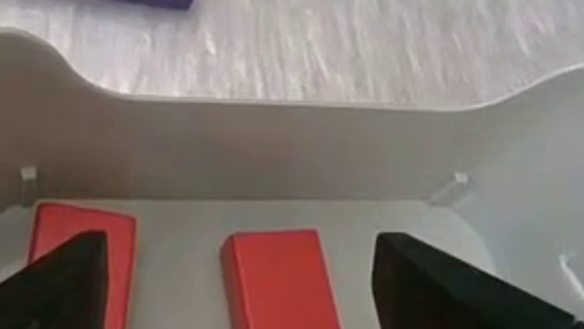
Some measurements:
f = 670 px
Is it the surface at (3,276) or the surface at (568,186) that's farther from the camera?
It would be the surface at (568,186).
Is it the surface at (161,112) or the surface at (350,235) that's farther from the camera?
It would be the surface at (350,235).
Give the 3D distance separating the surface at (3,276) and the surface at (568,186).
My estimate is 6.8 inches.
Tell me the distance between the camera and the surface at (317,241).
About 8.4 inches from the camera.
